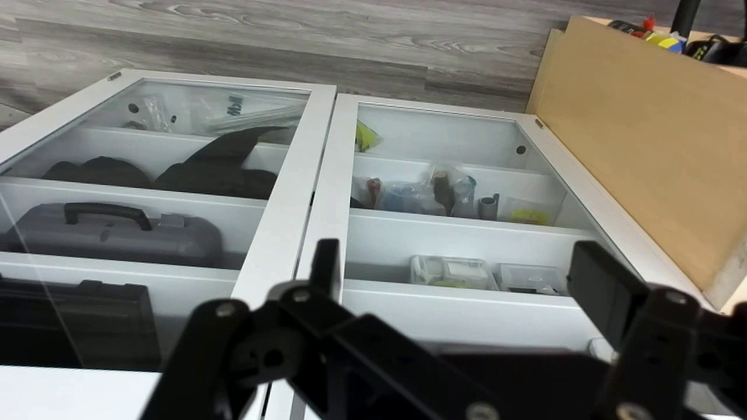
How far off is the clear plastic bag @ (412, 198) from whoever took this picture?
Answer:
Roughly 99.1 centimetres
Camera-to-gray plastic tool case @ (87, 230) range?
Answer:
Roughly 73.6 centimetres
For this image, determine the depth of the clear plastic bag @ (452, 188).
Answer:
Roughly 104.0 centimetres
